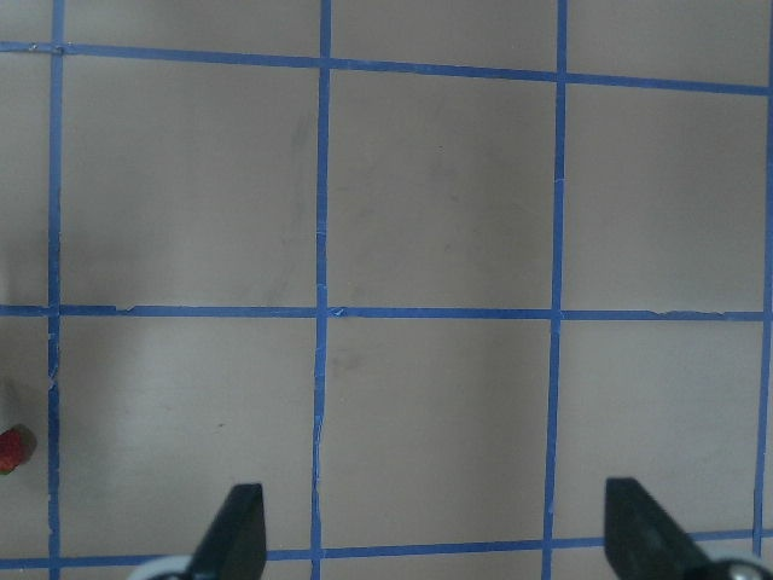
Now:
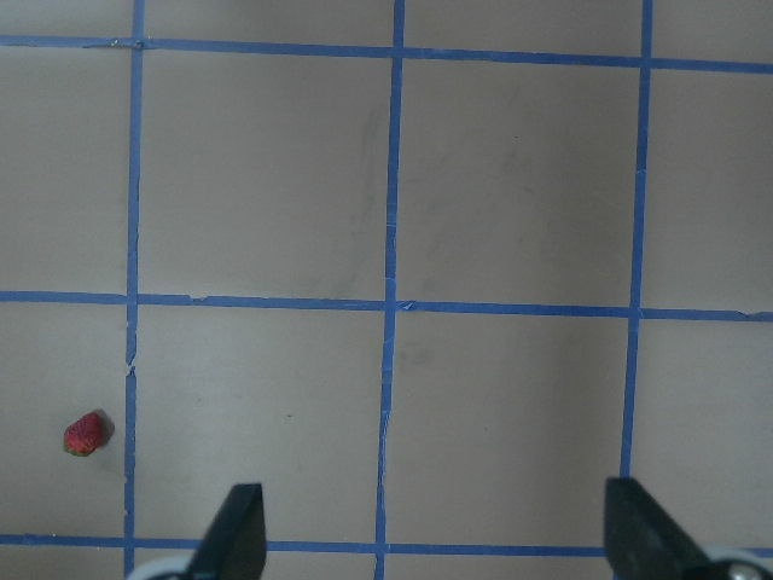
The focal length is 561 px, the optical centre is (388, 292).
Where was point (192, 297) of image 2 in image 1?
[118, 308]
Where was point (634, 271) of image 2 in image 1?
[555, 274]
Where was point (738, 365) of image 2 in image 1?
[652, 362]
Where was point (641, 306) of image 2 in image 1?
[562, 308]
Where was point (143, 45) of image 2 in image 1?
[63, 50]
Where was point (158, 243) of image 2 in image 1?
[81, 253]
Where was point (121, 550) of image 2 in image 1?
[46, 571]
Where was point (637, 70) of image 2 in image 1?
[553, 84]
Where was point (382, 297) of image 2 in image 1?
[313, 304]
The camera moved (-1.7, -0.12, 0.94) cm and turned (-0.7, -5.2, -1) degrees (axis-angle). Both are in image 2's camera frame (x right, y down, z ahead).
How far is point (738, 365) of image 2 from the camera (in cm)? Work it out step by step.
Same point in image 1: (652, 362)
Lens distortion: small
Without the rotation = (652, 362) rotated by (0.7, 5.2, 1) degrees = (715, 364)
Shift in x = 715 - 738 = -23 px
Pixels from centre = 715 - 388 = 327 px
Depth = (focal length * move right - pixels from centre * move ahead) / shift = (561 * (-1.7) - 327 * 0.94) / (-23) = (-953.7 - 307.38) / (-23) = -1261.08 / (-23) = 54.8 cm
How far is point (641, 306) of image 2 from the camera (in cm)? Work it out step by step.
Same point in image 1: (562, 308)
Lens distortion: small
Without the rotation = (562, 308) rotated by (0.7, 5.2, 1) degrees = (619, 305)
Shift in x = 619 - 641 = -22 px
Pixels from centre = 619 - 388 = 231 px
Depth = (focal length * move right - pixels from centre * move ahead) / shift = (561 * (-1.7) - 231 * 0.94) / (-22) = (-953.7 - 217.14) / (-22) = -1170.84 / (-22) = 53.2 cm
